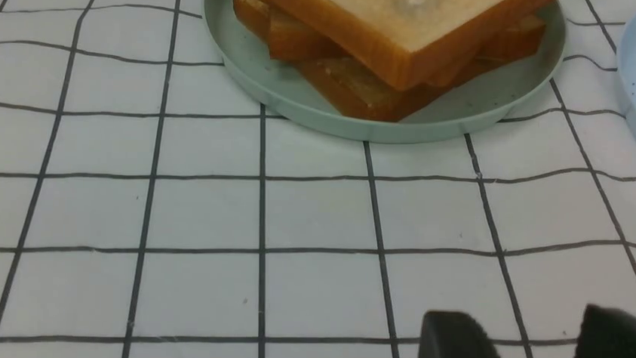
Q1. Let me know the depth of the point at <254, 285>.
A1. Approximately 26.2 centimetres

Q2. Determine whether the point at <508, 36> is located at a distance greater than 50 centimetres from the camera. Yes or no?
A2. No

Q3. Which object lies further away from the lens, the point at <539, 72> or the point at <538, 195>?
A3. The point at <539, 72>

Q4. Compare the depth of the point at <385, 344> and the point at <552, 230>; which is closer to the camera?
A4. The point at <385, 344>

Q5. Estimate the camera's range to the point at <381, 178>.
A5. Approximately 30.7 centimetres

